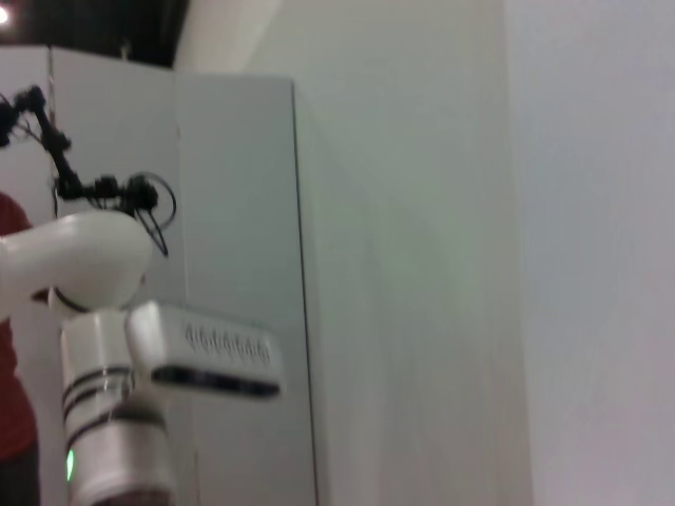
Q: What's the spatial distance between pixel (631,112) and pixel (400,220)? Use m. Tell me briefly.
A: approx 0.62 meters
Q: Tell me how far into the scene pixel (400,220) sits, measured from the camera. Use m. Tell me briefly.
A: Around 1.18 meters.
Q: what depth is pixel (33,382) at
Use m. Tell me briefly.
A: Its depth is about 1.51 meters.
